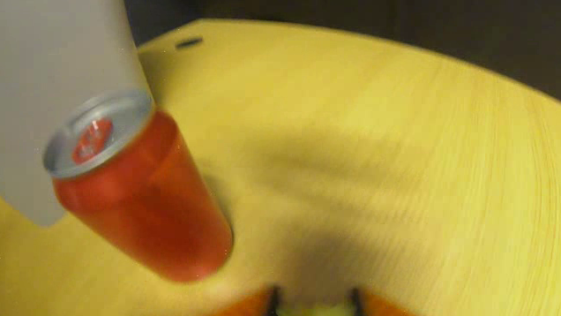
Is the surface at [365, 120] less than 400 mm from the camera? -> yes
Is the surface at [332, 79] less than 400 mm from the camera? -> yes
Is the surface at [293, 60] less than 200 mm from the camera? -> no
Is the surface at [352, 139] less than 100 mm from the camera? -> no
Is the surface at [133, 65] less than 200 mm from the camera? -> no
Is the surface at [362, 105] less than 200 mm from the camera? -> no
